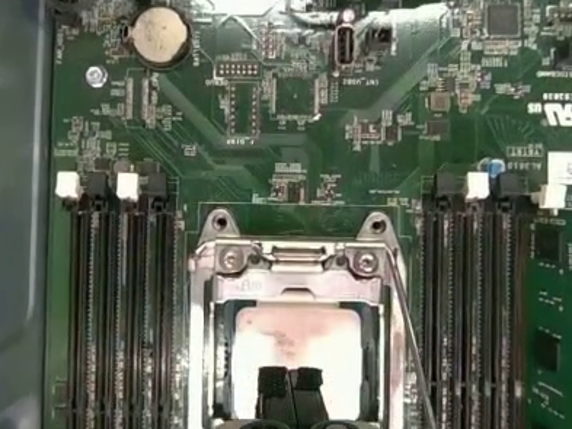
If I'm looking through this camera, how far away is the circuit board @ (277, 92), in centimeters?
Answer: 20.5
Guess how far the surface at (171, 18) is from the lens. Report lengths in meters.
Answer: 0.197
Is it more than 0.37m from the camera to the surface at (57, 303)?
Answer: no
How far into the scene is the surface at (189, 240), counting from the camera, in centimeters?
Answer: 20.6
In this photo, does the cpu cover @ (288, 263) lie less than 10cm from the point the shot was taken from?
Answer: no
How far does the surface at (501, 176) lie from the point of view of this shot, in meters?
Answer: 0.188
